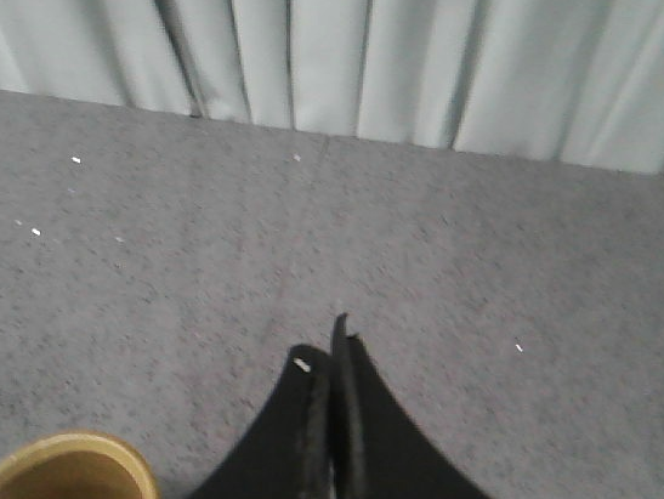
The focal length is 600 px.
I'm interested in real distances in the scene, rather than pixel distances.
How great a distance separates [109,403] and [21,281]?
0.150 meters

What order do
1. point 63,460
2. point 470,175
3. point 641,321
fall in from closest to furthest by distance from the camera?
point 63,460
point 641,321
point 470,175

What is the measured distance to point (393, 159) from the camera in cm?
63.5

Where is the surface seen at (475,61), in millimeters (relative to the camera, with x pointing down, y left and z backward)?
(-185, -141, -588)

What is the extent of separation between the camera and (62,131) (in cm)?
63.7

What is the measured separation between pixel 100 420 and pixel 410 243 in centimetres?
29.5

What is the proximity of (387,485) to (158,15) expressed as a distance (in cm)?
59.1

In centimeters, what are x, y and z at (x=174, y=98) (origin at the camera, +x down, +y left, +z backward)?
(-16.8, 17.6, -66.0)

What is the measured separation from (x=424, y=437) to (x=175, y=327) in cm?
41.6

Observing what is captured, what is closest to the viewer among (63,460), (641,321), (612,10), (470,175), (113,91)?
(63,460)

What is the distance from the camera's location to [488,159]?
2.113 feet

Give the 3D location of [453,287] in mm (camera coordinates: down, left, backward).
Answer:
(32, -104, -518)

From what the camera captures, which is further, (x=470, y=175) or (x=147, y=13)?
(x=470, y=175)

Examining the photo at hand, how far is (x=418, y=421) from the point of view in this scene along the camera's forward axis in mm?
431

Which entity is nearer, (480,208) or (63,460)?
(63,460)

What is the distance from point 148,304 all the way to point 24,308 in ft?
0.317

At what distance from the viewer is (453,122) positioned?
63.9 centimetres

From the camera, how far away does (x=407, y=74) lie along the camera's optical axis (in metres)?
0.601

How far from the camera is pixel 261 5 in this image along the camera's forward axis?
0.564m

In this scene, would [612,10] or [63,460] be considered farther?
[612,10]

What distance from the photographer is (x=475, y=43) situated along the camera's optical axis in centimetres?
57.5

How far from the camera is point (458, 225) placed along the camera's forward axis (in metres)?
0.572

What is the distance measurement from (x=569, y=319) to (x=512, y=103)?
0.749 ft
